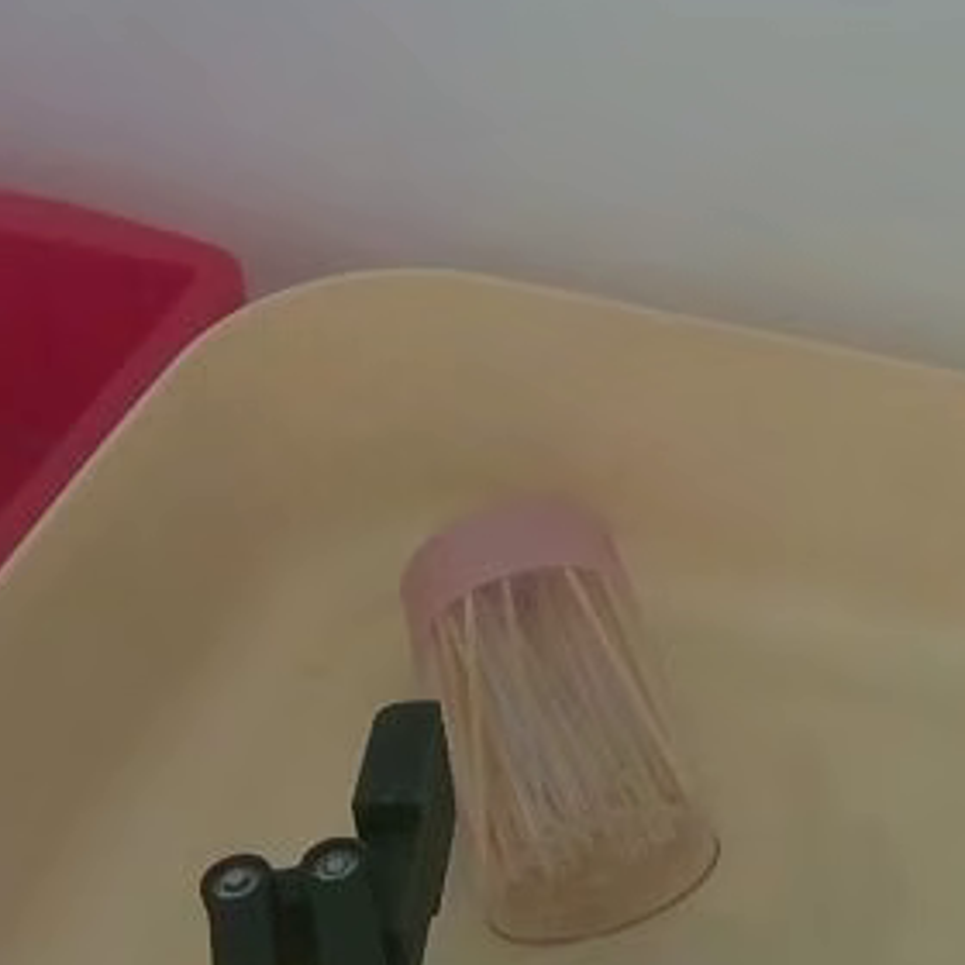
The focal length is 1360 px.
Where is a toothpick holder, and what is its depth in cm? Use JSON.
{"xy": [560, 773], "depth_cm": 25.8}
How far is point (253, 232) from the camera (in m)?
0.373
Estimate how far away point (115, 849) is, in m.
0.273
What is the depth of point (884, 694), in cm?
33.0
